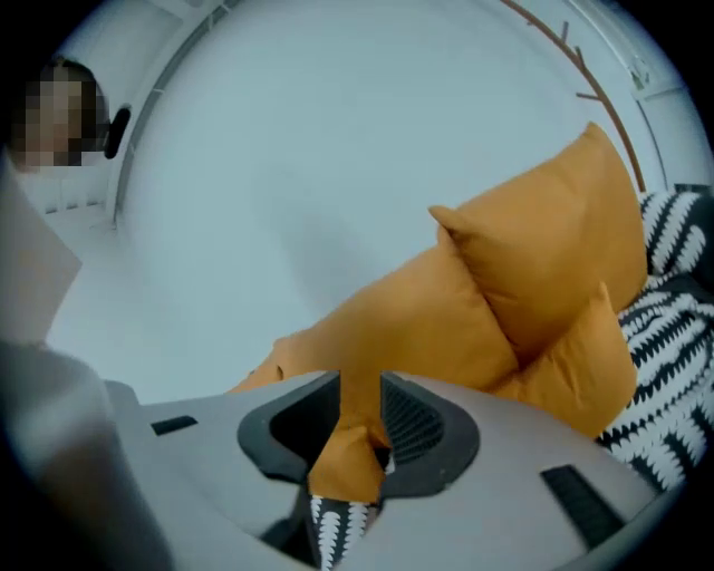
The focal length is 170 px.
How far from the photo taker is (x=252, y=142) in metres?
0.44

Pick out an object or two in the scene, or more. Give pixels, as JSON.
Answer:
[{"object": "orange cushion", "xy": [524, 279]}]
